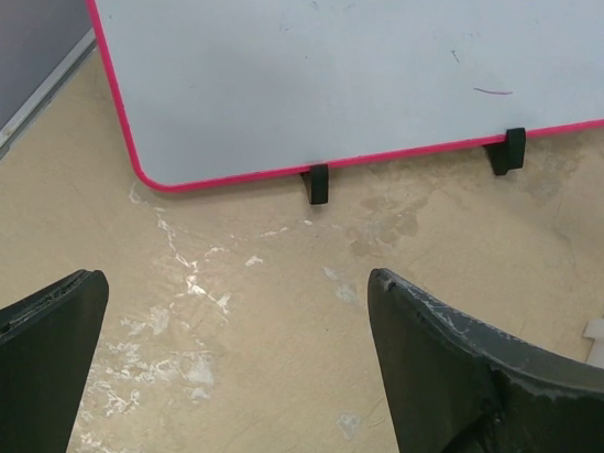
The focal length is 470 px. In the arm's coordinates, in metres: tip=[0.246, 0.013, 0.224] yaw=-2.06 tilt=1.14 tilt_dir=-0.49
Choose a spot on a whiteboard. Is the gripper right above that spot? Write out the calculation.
Whiteboard: pixel (338, 47)
Going straight down, the gripper lands at: (246, 322)
Offset right in the picture ~ 0.060 m
Offset up in the picture ~ 0.172 m
Picture right, in the arm's axes = (cos(yaw), sin(yaw)) = (cos(-2.06), sin(-2.06)) = (-0.470, -0.883)
Picture up, in the arm's axes = (-sin(yaw), cos(yaw)) = (0.883, -0.470)
Move = offset right * picture right + offset up * picture up = 0.060 * (-0.470, -0.883) + 0.172 * (0.883, -0.470) = (0.124, -0.134) m
New position = tip + move = (0.246, 0.013) + (0.124, -0.134) = (0.370, -0.121) m
Length of the move = sqrt(0.124**2 + (-0.134)**2) = 0.183 m
Lined up (within 0.02 m)? 0.183 >= 0.02, so no
